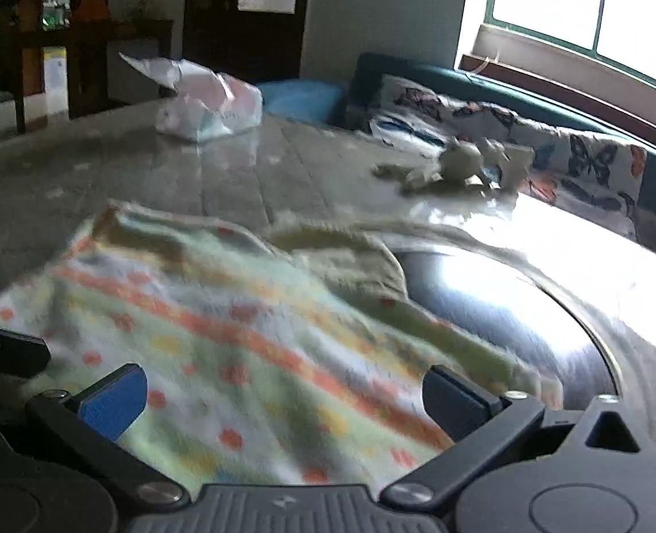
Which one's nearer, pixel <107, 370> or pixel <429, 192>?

pixel <107, 370>

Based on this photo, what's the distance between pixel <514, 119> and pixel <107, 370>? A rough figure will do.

around 170 cm

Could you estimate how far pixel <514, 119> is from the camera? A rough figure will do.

around 150 cm

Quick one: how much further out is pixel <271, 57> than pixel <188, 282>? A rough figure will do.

around 207 cm

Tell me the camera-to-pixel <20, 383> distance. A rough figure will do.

around 15 cm

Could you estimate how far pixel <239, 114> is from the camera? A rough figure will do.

around 53 cm

